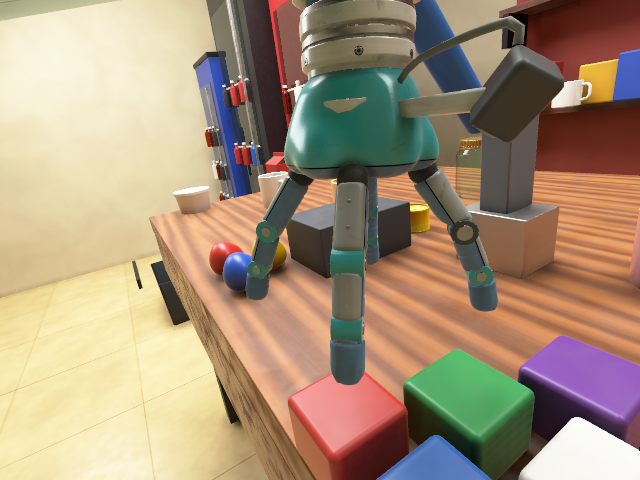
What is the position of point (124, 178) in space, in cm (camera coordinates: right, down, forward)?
(-186.0, -58.5, 320.6)

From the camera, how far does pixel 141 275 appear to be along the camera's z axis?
9.819 feet

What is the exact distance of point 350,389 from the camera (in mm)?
231

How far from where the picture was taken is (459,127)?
3.190 m

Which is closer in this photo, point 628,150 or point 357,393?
point 357,393

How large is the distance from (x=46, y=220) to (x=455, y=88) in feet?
11.981

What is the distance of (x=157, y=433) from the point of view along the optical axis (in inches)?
52.60

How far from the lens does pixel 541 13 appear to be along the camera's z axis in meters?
1.688

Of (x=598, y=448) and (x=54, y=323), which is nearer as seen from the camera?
(x=598, y=448)

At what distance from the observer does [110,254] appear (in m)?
3.283

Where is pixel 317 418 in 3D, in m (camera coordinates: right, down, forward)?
(-0.002, 0.112, 0.212)

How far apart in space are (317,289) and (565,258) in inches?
13.89

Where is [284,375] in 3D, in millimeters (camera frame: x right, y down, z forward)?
(-34, 130, 324)

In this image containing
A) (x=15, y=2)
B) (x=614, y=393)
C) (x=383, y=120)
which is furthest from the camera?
(x=614, y=393)

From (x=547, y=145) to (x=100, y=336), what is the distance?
284.0 centimetres

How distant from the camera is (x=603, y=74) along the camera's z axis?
1.399 meters

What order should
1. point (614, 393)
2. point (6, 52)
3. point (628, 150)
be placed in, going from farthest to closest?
point (6, 52)
point (628, 150)
point (614, 393)

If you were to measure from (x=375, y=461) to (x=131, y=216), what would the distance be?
11.964 feet

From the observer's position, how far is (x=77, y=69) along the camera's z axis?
2.856 m

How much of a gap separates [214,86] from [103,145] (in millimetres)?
1171

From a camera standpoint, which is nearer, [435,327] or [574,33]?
[435,327]

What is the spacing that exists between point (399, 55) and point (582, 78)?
1.813 meters

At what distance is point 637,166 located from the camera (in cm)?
154.0
